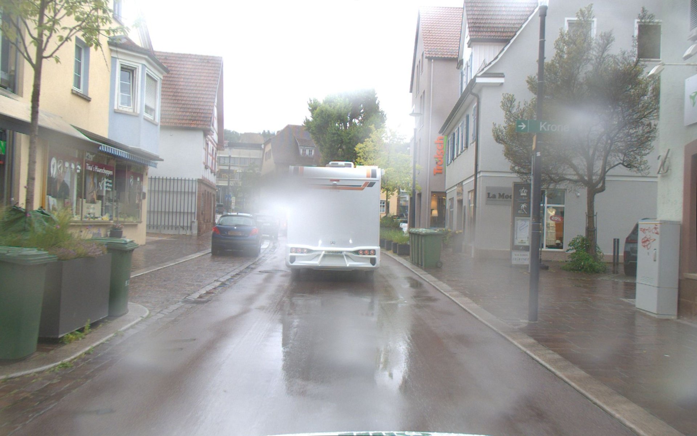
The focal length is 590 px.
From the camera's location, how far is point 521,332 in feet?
25.2

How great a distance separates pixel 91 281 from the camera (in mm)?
7314

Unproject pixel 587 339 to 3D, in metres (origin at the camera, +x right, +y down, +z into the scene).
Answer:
(2.89, 1.48, 7.26)

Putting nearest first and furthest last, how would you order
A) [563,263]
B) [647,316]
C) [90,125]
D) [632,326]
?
[632,326] → [647,316] → [90,125] → [563,263]

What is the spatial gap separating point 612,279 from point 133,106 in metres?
15.7

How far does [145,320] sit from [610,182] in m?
18.1

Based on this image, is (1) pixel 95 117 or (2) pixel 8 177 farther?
(1) pixel 95 117

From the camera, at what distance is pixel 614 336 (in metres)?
7.44

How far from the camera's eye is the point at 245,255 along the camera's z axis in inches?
826

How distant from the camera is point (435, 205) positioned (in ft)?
157

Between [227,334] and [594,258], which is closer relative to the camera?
[227,334]

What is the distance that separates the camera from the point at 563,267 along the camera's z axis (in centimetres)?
1842

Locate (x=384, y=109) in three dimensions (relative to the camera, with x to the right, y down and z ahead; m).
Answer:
(2.18, -7.26, 42.66)

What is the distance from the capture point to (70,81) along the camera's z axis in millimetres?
15889

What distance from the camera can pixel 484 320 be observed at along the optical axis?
8.64m

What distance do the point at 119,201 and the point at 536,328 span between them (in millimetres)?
16870

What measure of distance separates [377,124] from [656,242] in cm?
2830

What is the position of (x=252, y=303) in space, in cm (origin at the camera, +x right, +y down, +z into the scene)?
(-179, 148, 1028)

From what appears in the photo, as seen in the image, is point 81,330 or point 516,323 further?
point 516,323

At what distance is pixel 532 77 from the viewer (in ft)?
58.9

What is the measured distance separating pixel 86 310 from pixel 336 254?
694cm

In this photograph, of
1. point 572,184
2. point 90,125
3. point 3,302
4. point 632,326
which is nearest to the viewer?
point 3,302

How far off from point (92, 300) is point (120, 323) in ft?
2.87
